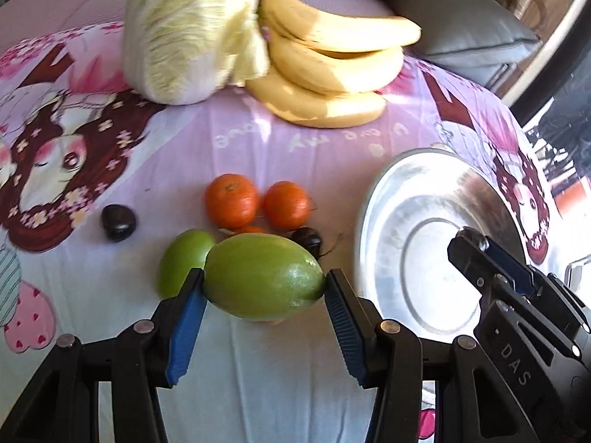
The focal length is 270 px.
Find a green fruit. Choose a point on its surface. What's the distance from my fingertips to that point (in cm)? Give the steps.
Where the fingertips would meet: pixel (263, 276), depth: about 13.1 cm
Green fruit: pixel (259, 277), depth: about 10.0 cm
Ahead = object depth - fingertip depth = 10.0 - 13.1 = -3.1 cm
Right of the fingertips: about -0.2 cm
Down from the fingertips: about -0.8 cm
Total distance = sqrt(ahead^2 + right^2 + down^2) = sqrt((-3.1)^2 + (-0.2)^2 + (-0.8)^2) = 3.2 cm
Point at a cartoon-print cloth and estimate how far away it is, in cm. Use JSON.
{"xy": [46, 279], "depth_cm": 16.4}
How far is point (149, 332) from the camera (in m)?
0.073
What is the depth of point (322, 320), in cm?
18.3
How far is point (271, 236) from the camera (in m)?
0.113
